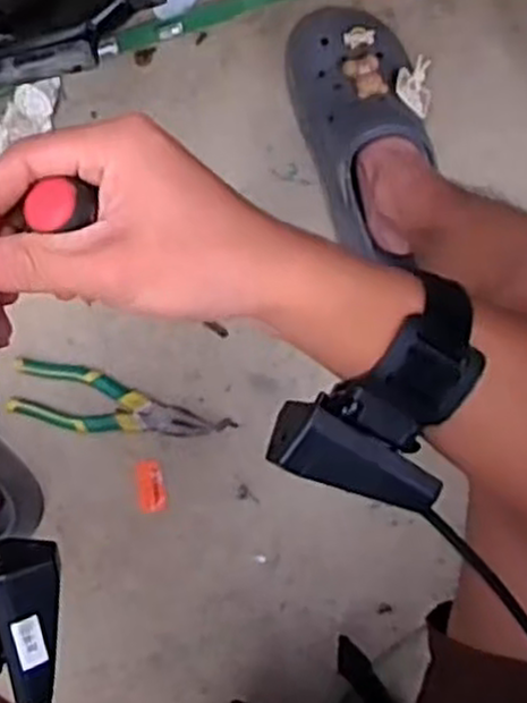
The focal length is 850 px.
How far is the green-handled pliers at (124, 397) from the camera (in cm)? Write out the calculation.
Edges: (16, 369), (237, 424)
Physical size across the line of sight ≈ 22.4 cm
Apparent size = sqrt((237 - 16)^2 + (424 - 369)^2) = 228 px
Distance from the camera = focal length * physical size / apparent size = 850 * 22.4 / 228 = 83.5 cm
